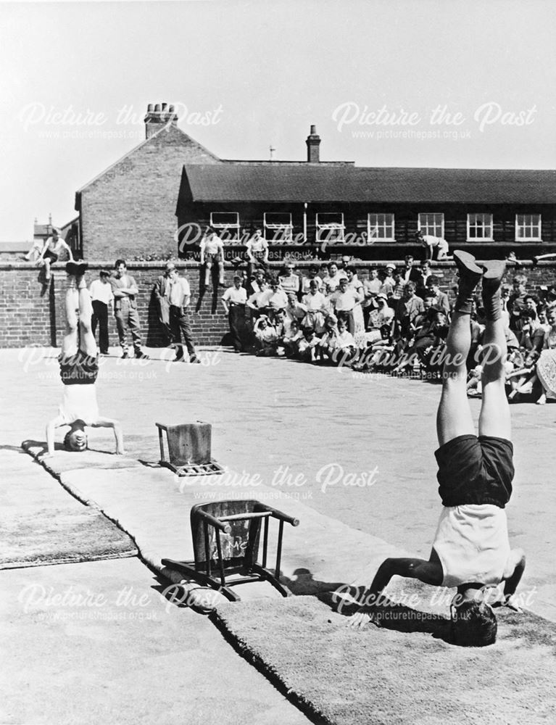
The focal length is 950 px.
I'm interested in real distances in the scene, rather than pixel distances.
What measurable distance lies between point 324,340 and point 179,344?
3.52 m

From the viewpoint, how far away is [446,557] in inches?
183

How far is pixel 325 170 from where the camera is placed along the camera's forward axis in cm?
4441

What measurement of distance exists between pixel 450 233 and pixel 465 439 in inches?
1508

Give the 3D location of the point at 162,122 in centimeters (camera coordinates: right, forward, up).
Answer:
(-571, 4688, 1179)

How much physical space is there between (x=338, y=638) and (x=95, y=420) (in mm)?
5640

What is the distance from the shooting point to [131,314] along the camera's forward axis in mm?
23422

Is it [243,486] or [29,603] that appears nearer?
[29,603]

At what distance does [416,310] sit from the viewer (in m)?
18.8

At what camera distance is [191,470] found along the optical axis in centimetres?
862

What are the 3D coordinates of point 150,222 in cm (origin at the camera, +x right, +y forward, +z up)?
(-624, 4662, 686)

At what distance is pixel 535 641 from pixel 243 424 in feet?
25.3

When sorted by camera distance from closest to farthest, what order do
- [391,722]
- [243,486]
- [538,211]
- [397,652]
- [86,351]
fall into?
[391,722] → [397,652] → [243,486] → [86,351] → [538,211]

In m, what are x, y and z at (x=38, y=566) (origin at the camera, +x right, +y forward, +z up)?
(-1.47, 5.86, -1.25)

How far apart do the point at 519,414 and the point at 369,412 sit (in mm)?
2009

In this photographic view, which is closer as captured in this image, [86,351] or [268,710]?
[268,710]

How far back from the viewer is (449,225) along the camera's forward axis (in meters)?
42.0

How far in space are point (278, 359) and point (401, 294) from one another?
3214 millimetres

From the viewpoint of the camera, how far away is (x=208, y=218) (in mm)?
40531

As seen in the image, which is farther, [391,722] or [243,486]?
[243,486]

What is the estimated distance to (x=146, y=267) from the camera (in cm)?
2617

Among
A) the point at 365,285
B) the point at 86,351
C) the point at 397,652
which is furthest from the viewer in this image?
the point at 365,285

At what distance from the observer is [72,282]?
10.2 meters
